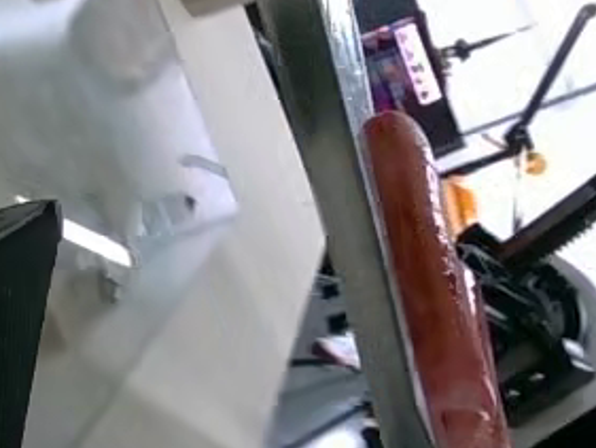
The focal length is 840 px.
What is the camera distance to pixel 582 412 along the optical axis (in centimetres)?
25.6

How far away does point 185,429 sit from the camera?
0.295 m

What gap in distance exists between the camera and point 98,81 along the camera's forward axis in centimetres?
31.0

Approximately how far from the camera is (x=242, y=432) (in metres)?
0.353

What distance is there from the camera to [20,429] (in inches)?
3.46

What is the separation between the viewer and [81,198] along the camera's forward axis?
0.270 meters
